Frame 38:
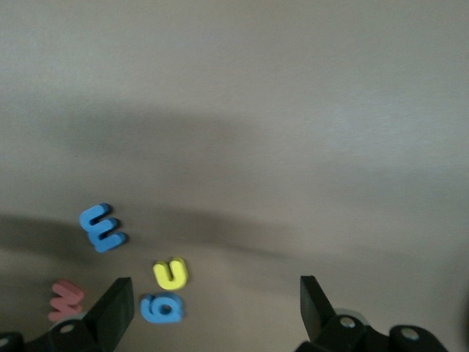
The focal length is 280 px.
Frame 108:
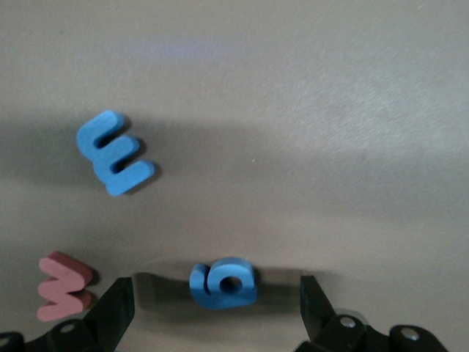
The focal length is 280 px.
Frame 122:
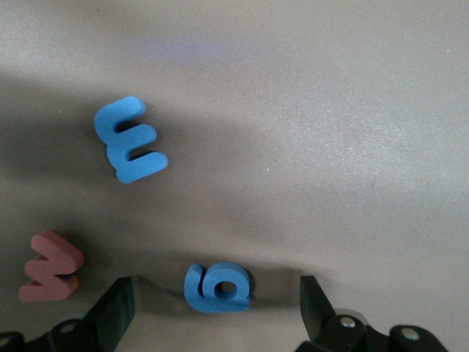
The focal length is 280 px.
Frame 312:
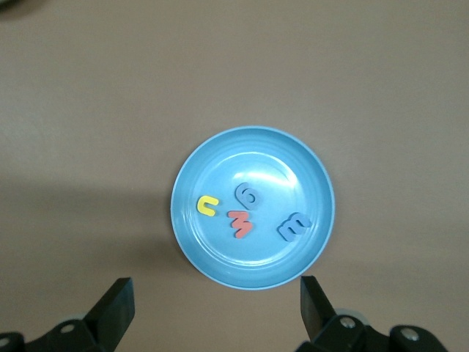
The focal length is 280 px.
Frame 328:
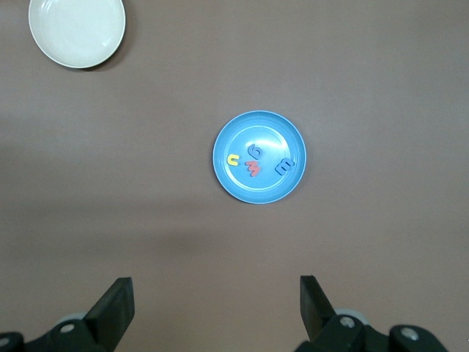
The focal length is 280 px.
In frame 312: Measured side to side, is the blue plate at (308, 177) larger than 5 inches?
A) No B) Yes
B
